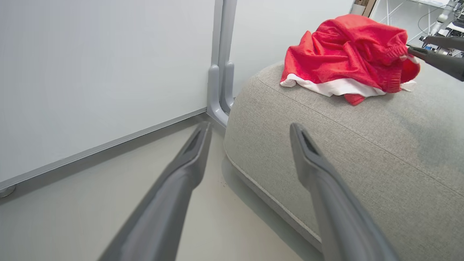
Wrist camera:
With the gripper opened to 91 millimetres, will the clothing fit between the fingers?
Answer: No
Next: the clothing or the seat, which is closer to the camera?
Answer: It looks like the seat is nearer.
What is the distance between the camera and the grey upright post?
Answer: Roughly 656 millimetres from the viewpoint.
